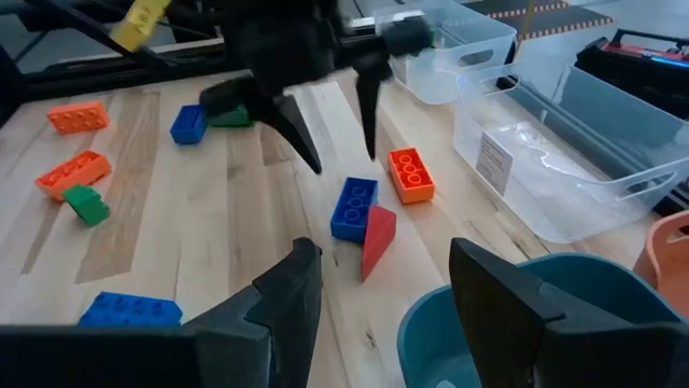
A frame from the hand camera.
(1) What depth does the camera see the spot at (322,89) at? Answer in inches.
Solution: Approximately 21.6 in.
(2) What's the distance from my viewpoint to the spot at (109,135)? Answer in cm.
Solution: About 47.9 cm from the camera.
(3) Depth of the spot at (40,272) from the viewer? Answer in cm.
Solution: About 31.6 cm.
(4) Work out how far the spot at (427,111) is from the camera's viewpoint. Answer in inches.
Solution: 19.1 in or so.
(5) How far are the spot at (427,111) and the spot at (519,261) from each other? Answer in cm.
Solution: ~25.6 cm
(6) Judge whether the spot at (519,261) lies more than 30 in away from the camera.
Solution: no
